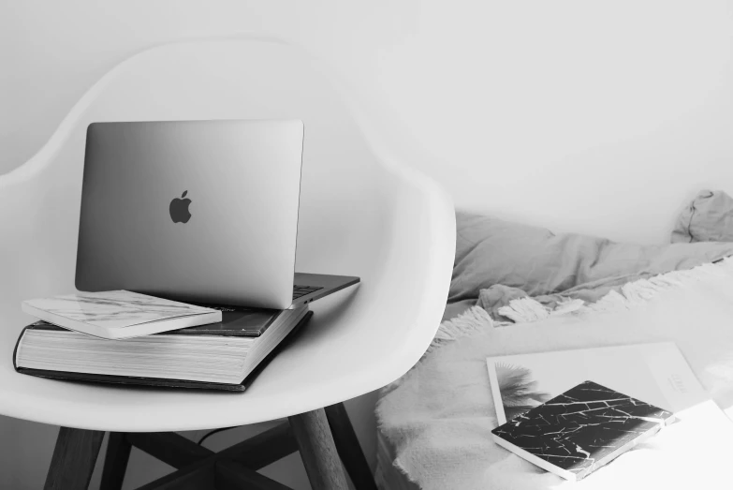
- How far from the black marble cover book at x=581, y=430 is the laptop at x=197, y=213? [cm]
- approx. 56.4 cm
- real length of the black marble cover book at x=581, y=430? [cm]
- approx. 22.7 cm
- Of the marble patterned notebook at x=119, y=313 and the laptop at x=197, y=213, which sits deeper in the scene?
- the laptop
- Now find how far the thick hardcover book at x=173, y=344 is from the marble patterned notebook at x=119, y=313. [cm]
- approx. 6.7 cm
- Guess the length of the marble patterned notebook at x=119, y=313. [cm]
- approx. 21.3 cm
